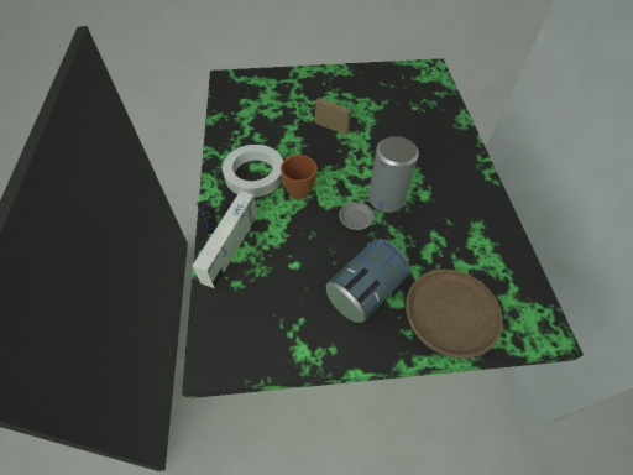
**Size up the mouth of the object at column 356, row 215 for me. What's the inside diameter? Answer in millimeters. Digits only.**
55

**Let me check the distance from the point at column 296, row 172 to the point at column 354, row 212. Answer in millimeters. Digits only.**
129

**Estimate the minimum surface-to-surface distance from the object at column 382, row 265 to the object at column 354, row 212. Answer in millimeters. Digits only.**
52

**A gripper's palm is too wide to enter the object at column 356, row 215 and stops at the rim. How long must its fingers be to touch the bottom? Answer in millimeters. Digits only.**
9

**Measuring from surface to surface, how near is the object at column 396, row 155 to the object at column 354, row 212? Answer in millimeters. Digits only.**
11

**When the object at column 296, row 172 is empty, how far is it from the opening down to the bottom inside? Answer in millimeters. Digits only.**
55

